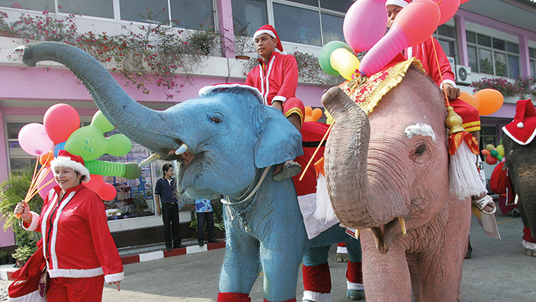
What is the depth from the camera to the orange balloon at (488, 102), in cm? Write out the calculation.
Edge pixels: (474, 96), (503, 96)
Actual size across the line of sight ≈ 22.4 cm
Size in pixels = 503 - 474 = 29 px
Focal length ≈ 390 px
Distance = focal length · actual size / size in pixels = 390 · 22.4 / 29 = 301.2 cm
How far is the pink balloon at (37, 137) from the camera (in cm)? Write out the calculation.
Edge pixels: (26, 124), (42, 155)
Actual size across the line of sight ≈ 31.2 cm
Size in pixels = √((42 - 26)² + (155 - 124)²) = 35 px
Distance = focal length · actual size / size in pixels = 390 · 31.2 / 35 = 347.7 cm
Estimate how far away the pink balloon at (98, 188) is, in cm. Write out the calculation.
Edge pixels: (89, 174), (116, 194)
Actual size across the line of sight ≈ 28.1 cm
Size in pixels = √((116 - 89)² + (194 - 174)²) = 34 px
Distance = focal length · actual size / size in pixels = 390 · 28.1 / 34 = 322.3 cm
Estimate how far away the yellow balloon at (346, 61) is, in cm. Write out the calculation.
Edge pixels: (332, 51), (355, 72)
Actual size across the line of sight ≈ 20.1 cm
Size in pixels = √((355 - 332)² + (72 - 51)²) = 31 px
Distance = focal length · actual size / size in pixels = 390 · 20.1 / 31 = 252.9 cm
